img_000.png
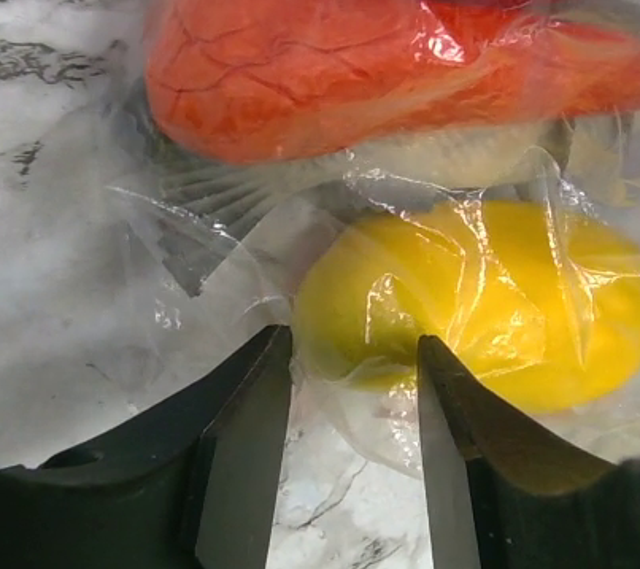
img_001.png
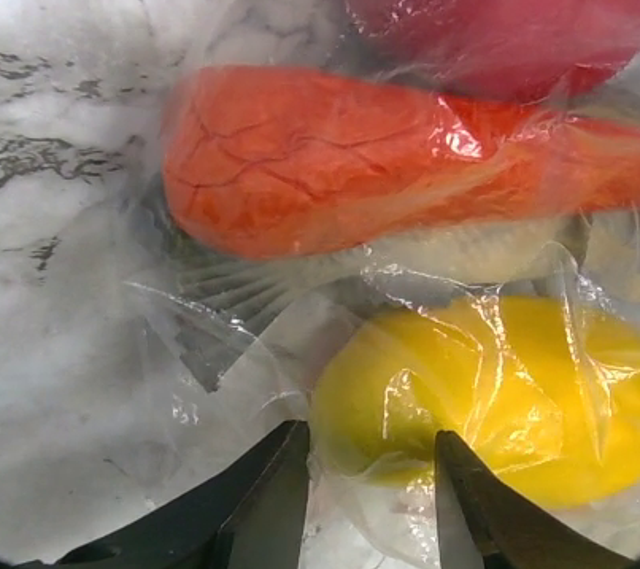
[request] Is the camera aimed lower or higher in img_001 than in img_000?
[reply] Higher
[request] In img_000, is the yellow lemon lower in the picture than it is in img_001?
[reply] No
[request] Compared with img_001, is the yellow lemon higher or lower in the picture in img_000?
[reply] Higher
